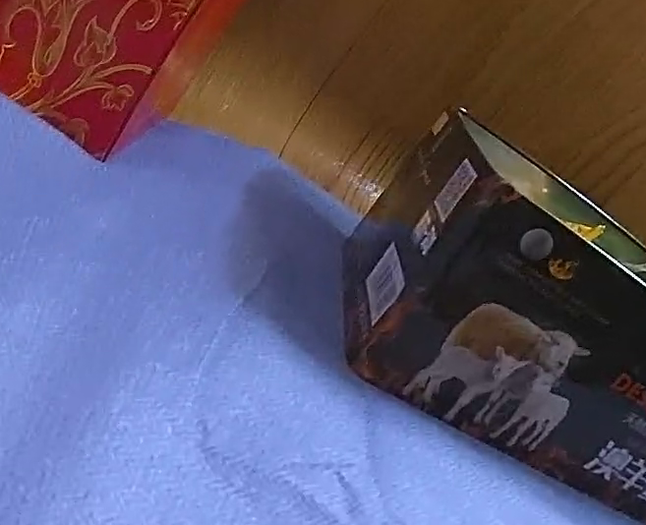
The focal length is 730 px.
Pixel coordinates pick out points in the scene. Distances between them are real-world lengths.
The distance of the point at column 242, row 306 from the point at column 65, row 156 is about 89 millimeters.
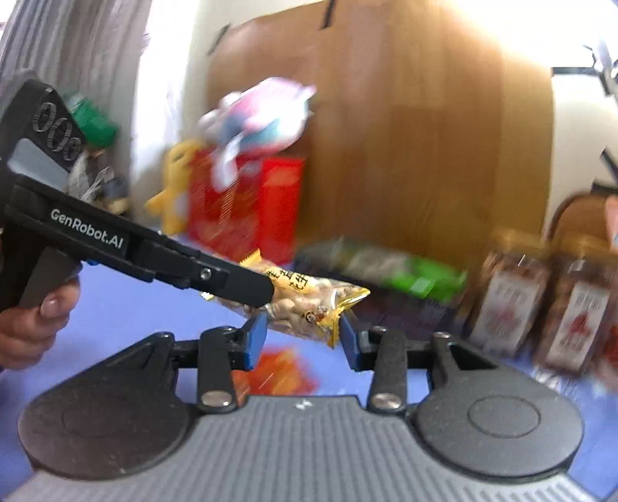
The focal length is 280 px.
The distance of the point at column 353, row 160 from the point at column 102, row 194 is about 707 millimeters.
